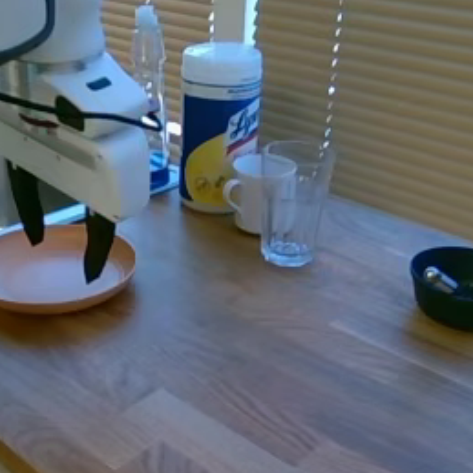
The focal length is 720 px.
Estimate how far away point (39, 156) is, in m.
0.636
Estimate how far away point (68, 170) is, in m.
0.616
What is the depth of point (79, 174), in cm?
60.7
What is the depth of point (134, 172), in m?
0.579
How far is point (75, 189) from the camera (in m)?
0.621
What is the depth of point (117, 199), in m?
0.583
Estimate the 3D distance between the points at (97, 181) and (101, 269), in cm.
11.8
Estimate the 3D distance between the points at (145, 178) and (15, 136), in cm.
14.0
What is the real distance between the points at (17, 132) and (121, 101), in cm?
13.1
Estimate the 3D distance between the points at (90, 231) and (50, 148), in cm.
8.0
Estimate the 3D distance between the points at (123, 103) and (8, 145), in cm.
15.5
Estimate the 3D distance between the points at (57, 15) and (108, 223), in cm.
19.3
